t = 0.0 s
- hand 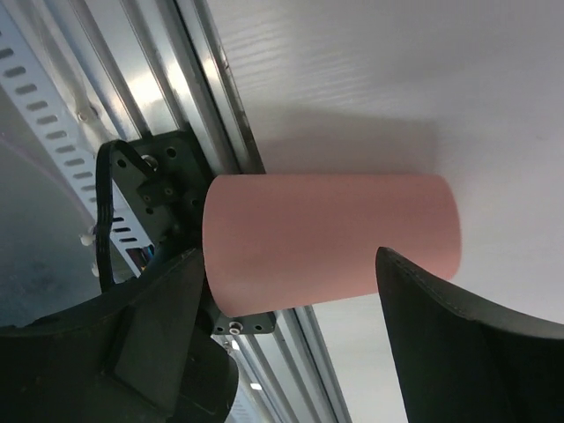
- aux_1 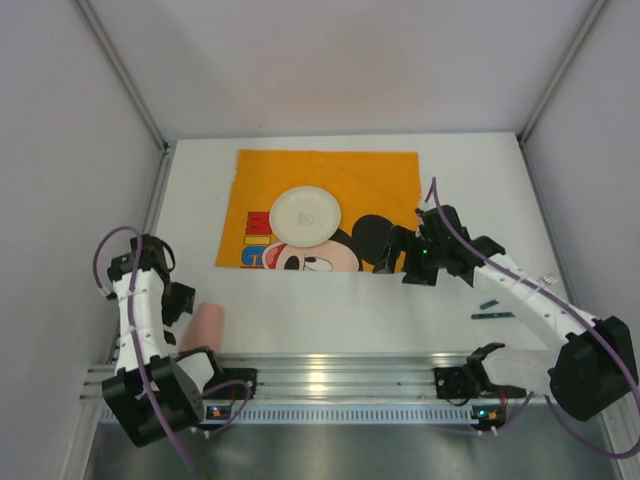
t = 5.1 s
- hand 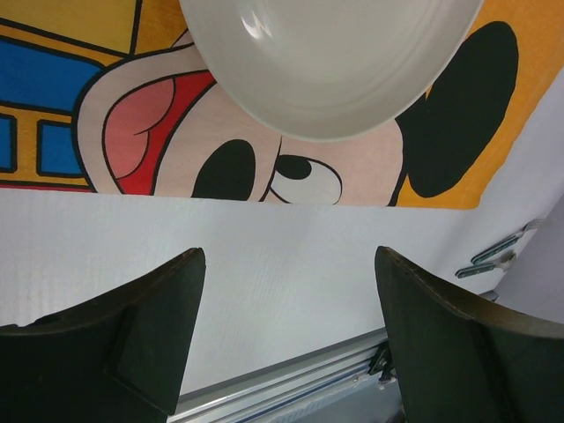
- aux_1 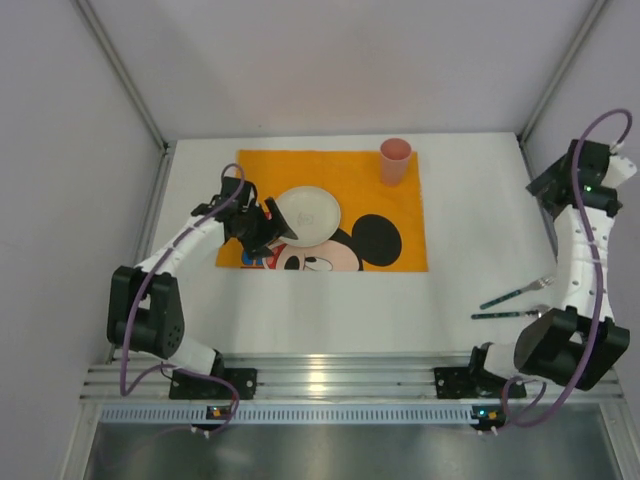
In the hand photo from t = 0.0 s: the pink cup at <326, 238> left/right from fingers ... right by 18 millimeters
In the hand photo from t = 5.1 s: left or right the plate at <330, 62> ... right
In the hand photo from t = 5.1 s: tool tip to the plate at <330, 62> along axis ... 125 millimeters
